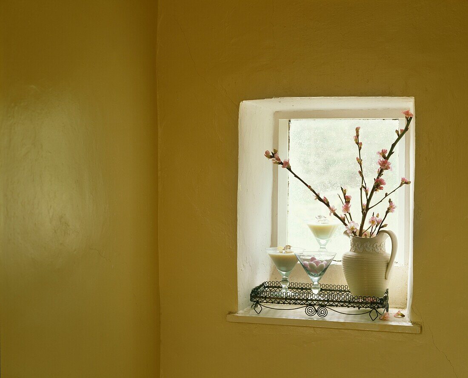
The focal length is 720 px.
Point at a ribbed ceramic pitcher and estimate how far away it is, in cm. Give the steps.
Position in the image: (369, 264)
Edge pixels: (360, 294), (380, 229)
Size in the image = √((380 - 360)² + (294 - 229)²) = 68 px
Actual size ≈ 19.3 cm
Distance = focal length × actual size / size in the image = 720 × 19.3 / 68 = 204.4 cm
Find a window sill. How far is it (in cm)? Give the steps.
Position in the image: (326, 321)
Edge pixels: (227, 314), (420, 325)
Size in the image = √((420 - 227)² + (325 - 314)²) = 193 px
Actual size ≈ 53.1 cm
Distance = focal length × actual size / size in the image = 720 × 53.1 / 193 = 198.1 cm
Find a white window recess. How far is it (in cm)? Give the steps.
Position in the image: (274, 200)
Edge pixels: (302, 99), (313, 325)
Size in the image = √((313 - 302)² + (325 - 99)²) = 226 px
Actual size ≈ 68.9 cm
Distance = focal length × actual size / size in the image = 720 × 68.9 / 226 = 219.5 cm
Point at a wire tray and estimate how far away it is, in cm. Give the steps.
Position in the image: (317, 300)
Edge pixels: (250, 294), (388, 305)
Size in the image = √((388 - 250)² + (305 - 294)²) = 138 px
Actual size ≈ 39.7 cm
Distance = focal length × actual size / size in the image = 720 × 39.7 / 138 = 207.1 cm
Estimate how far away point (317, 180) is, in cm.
229.8
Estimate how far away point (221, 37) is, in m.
2.040
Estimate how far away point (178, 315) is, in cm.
206.5
